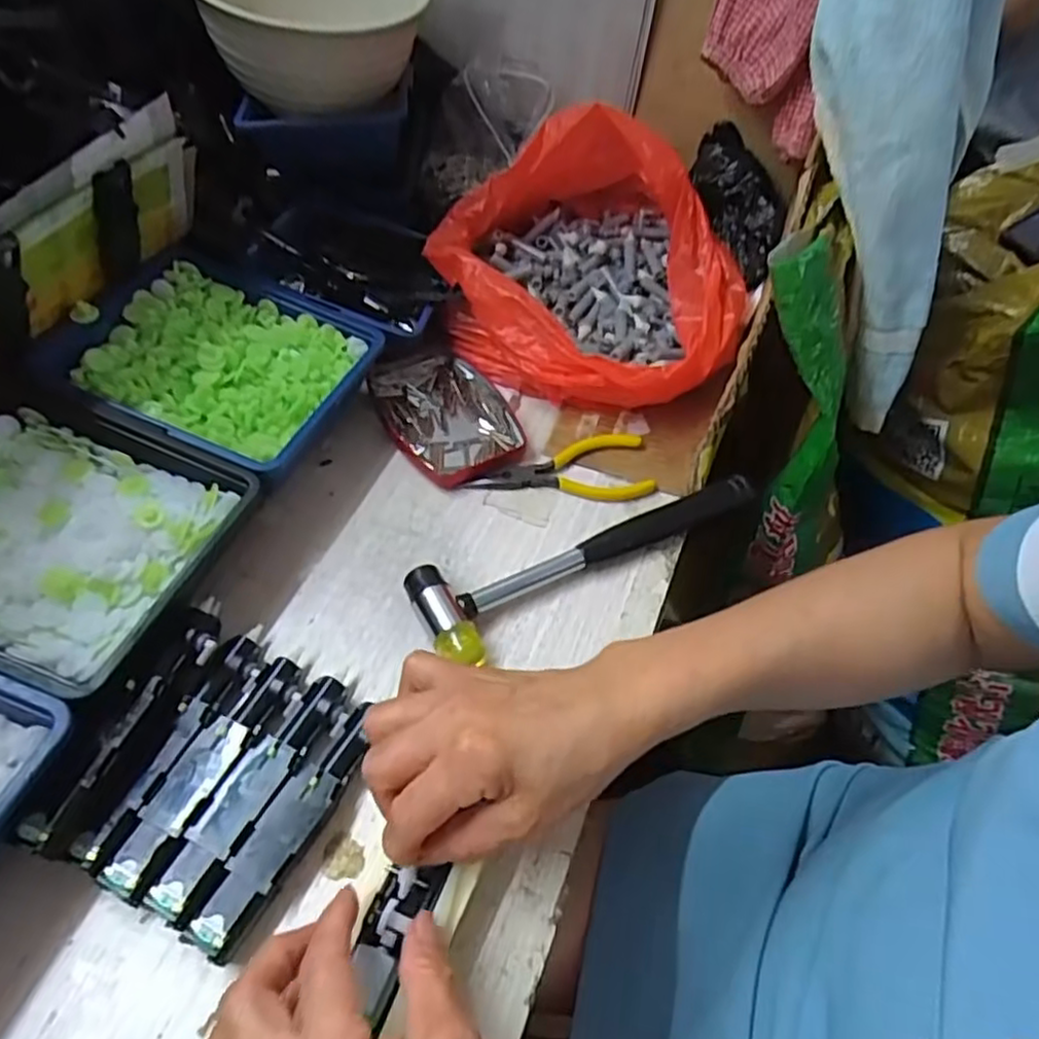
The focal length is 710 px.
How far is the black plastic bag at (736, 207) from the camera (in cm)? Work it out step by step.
Endpoints: (698, 147), (768, 268)
True size ~ 11.3 cm
Apparent size = sqrt((768 - 698)**2 + (268 - 147)**2) = 140 px
Depth = focal length * true size / apparent size = 710 * 11.3 / 140 = 57.3 cm
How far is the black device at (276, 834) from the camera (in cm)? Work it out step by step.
Endpoints: (367, 707), (196, 946)
True size ~ 13.5 cm
Apparent size = sqrt((367 - 196)**2 + (946 - 707)**2) = 294 px
Depth = focal length * true size / apparent size = 710 * 13.5 / 294 = 32.6 cm
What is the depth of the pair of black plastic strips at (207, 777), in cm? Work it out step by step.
Endpoints: (286, 660), (112, 892)
True size ~ 13.8 cm
Apparent size = sqrt((286 - 112)**2 + (892 - 660)**2) = 290 px
Depth = focal length * true size / apparent size = 710 * 13.8 / 290 = 33.8 cm
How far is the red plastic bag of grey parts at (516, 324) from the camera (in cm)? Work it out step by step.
Endpoints: (542, 122), (685, 394)
True size ~ 23.1 cm
Apparent size = sqrt((685 - 542)**2 + (394 - 122)**2) = 307 px
Depth = focal length * true size / apparent size = 710 * 23.1 / 307 = 53.4 cm
